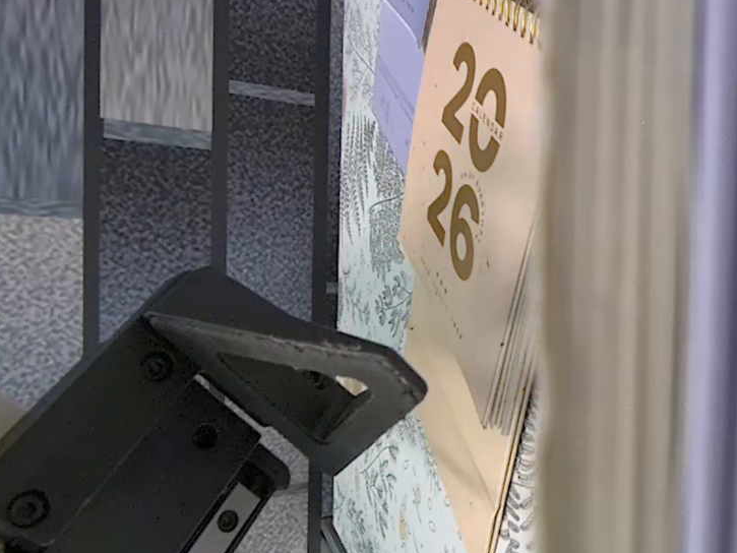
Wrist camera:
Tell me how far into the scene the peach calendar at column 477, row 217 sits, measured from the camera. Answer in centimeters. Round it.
27 centimeters

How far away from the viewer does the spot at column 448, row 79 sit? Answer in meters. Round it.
0.30 meters

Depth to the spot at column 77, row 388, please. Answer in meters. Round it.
0.20 meters

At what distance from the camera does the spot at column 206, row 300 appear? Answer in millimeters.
205 millimeters

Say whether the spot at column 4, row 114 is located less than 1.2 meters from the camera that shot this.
yes

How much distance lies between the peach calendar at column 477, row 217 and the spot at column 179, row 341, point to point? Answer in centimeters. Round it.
11 centimeters

